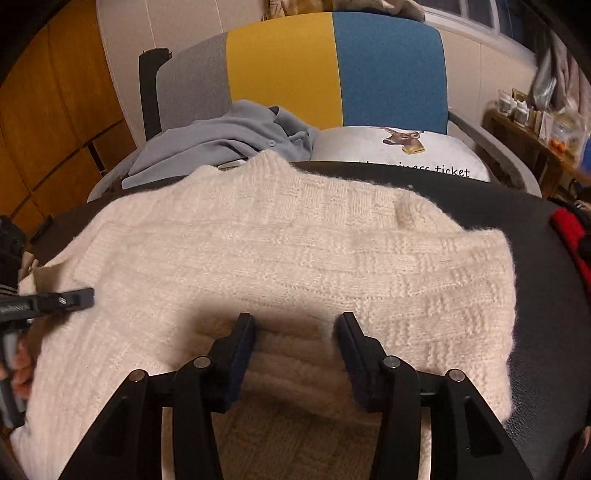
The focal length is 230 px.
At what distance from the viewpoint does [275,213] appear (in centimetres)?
17.7

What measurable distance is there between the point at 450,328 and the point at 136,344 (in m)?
0.18

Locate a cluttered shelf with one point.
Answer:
(535, 122)

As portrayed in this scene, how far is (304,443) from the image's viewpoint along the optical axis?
0.248 ft

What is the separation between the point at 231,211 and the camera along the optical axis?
188 millimetres

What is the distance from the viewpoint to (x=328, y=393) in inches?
3.50

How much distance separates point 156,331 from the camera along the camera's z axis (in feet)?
0.39

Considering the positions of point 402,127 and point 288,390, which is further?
point 402,127

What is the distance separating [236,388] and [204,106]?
908 mm

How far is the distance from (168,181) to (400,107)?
0.69m

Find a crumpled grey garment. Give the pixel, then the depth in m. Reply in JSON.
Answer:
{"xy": [221, 147], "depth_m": 0.519}

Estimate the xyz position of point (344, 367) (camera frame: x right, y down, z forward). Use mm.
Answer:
(23, 51, 97)

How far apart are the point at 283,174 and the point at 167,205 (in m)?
0.13

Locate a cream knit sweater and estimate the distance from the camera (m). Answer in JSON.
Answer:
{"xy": [295, 251], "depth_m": 0.147}

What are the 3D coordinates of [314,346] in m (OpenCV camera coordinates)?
(0.010, 0.043, 0.107)

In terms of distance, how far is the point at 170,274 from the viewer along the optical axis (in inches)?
5.77

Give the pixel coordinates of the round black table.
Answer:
(535, 258)

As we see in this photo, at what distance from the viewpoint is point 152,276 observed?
5.84 inches

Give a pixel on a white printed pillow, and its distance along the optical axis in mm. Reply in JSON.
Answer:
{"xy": [388, 154], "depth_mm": 428}

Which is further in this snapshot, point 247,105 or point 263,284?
point 247,105

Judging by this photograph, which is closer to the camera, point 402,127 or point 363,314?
point 363,314

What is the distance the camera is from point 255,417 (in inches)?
3.39
